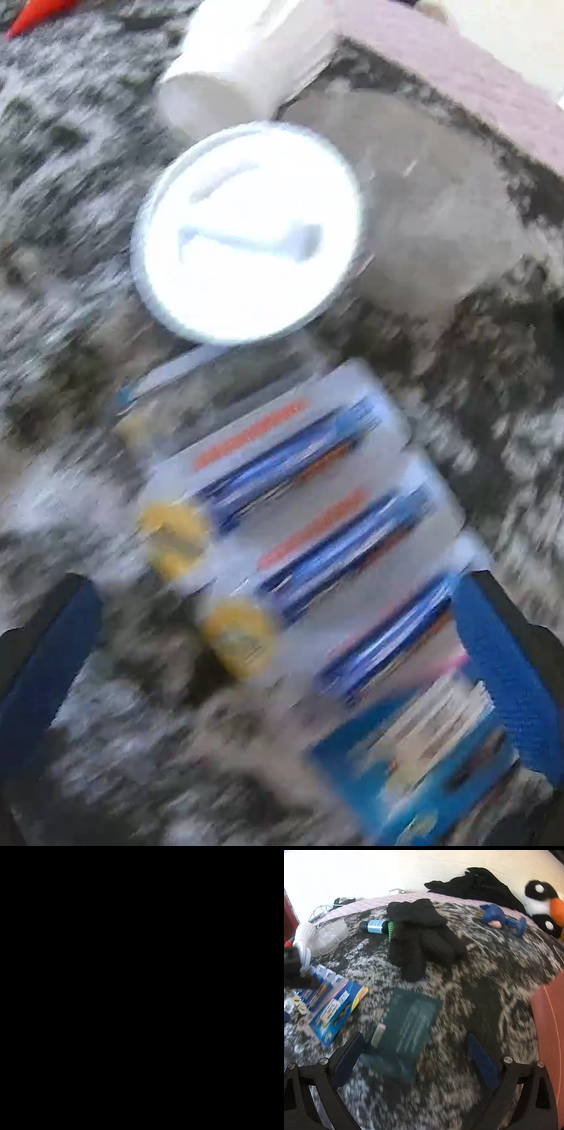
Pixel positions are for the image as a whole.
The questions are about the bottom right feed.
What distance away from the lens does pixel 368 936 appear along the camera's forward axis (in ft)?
0.676

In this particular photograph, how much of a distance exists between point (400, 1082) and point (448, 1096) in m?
0.043

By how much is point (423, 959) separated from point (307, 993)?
0.570 ft

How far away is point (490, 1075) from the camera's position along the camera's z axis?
63 millimetres

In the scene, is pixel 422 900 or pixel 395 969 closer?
pixel 395 969

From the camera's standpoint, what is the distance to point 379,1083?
8.9cm

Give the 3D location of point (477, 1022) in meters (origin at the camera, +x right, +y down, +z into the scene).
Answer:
(0.053, 0.032, 0.121)

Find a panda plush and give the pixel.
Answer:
(548, 906)

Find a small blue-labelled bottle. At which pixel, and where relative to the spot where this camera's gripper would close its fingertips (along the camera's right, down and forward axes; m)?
(375, 927), offset (-0.074, -0.150, 0.070)

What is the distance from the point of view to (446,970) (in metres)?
0.158

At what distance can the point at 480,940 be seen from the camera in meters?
0.194

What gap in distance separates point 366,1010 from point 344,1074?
0.249 ft

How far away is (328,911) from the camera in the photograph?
36.1 centimetres

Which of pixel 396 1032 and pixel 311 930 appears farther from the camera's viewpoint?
pixel 311 930

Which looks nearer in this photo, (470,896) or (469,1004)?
(469,1004)

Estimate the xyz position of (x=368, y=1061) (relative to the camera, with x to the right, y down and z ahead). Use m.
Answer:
(-0.049, 0.065, 0.100)

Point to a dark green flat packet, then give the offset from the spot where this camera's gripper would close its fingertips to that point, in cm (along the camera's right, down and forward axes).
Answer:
(405, 1028), offset (-1.0, -0.6, -1.0)

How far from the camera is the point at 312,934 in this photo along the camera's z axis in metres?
0.206

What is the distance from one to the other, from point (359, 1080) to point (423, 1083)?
0.059 m

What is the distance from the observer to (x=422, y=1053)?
0.347 feet

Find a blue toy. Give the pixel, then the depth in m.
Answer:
(500, 918), 0.203 m
